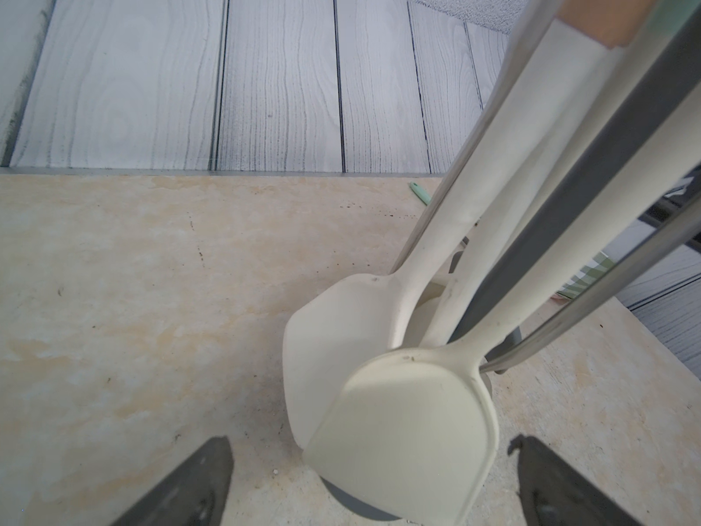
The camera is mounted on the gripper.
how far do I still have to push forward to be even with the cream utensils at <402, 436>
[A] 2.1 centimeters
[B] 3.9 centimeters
B
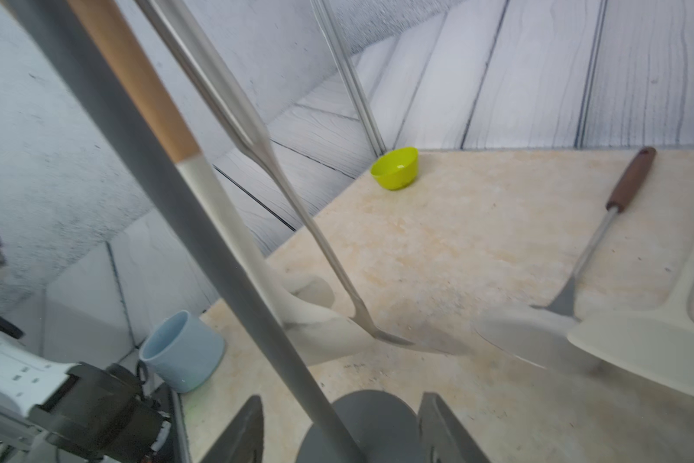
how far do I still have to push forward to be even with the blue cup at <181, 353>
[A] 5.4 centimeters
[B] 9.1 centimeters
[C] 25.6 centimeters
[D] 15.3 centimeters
C
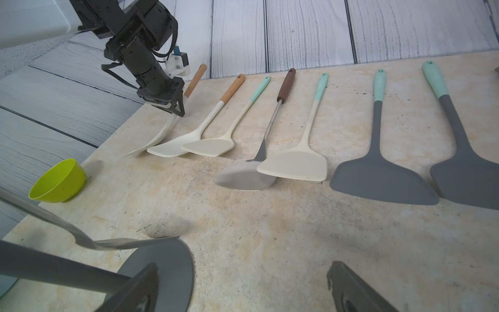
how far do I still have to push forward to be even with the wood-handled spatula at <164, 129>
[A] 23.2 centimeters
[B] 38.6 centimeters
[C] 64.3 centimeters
B
